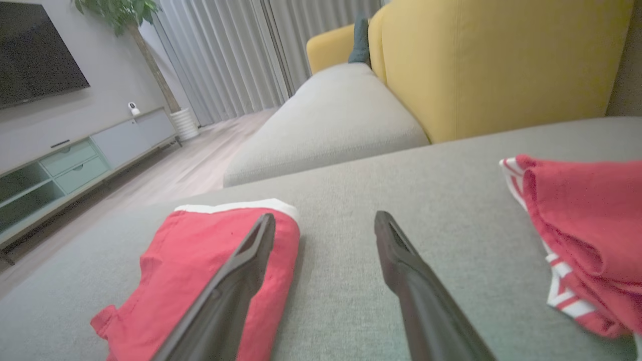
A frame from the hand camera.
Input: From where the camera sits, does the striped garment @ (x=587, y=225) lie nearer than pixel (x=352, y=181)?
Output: yep
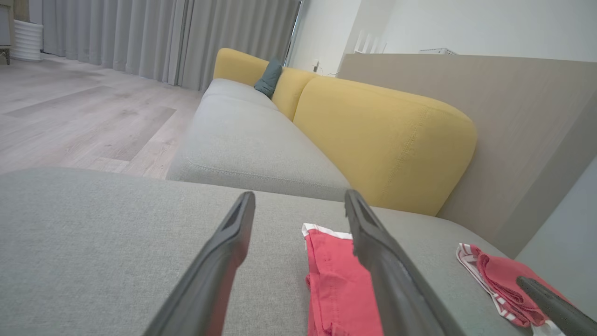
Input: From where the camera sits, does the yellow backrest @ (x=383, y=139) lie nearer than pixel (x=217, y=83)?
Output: yep
